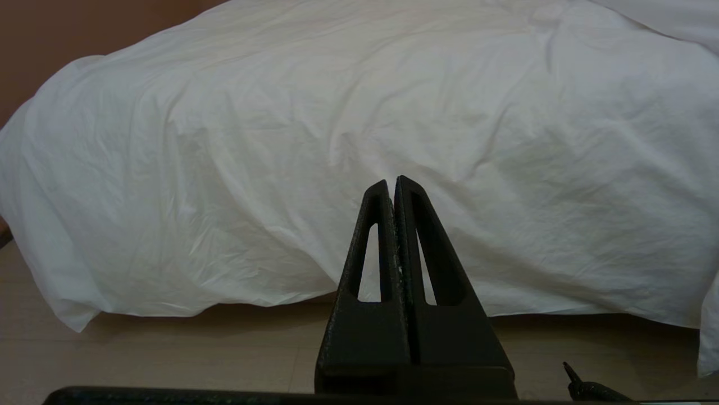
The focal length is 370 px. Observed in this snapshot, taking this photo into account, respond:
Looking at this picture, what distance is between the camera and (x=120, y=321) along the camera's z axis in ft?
3.224

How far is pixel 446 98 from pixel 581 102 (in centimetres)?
18.6

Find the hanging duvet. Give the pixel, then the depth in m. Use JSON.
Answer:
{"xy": [359, 124], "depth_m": 0.565}

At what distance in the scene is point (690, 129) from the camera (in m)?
0.490

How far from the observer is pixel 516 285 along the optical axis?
0.617m

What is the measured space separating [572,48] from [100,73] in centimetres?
84.0

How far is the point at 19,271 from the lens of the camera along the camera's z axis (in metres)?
1.183

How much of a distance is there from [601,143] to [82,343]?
48.18 inches

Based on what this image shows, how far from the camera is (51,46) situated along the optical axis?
1521mm

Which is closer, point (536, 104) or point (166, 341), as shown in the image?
point (536, 104)

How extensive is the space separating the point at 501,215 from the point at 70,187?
2.445 ft

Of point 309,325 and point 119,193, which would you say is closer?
point 119,193

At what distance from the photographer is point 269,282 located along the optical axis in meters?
0.710

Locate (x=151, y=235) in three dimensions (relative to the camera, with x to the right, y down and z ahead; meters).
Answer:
(-0.372, 0.050, 0.650)

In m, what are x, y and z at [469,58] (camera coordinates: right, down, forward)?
(0.174, -0.239, 0.585)

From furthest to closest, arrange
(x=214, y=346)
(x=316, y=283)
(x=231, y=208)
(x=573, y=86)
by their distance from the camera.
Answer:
1. (x=214, y=346)
2. (x=316, y=283)
3. (x=231, y=208)
4. (x=573, y=86)

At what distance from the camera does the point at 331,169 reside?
56.9cm

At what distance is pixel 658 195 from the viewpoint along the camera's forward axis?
0.517 metres
